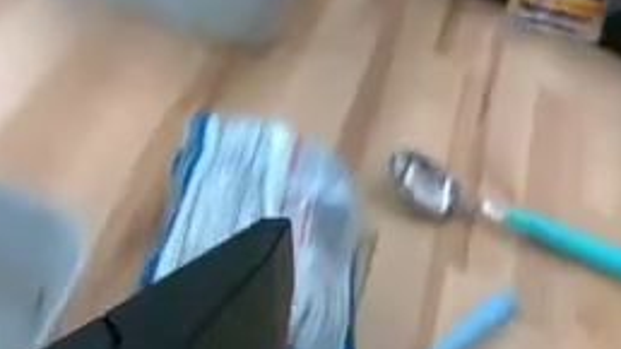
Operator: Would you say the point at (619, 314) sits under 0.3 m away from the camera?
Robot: no
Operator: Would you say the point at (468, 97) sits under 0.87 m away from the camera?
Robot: yes
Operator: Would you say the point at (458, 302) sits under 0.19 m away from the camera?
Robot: no
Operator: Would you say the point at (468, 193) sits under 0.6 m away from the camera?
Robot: yes
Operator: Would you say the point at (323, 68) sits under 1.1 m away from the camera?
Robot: yes
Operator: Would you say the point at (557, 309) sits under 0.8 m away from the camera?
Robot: yes
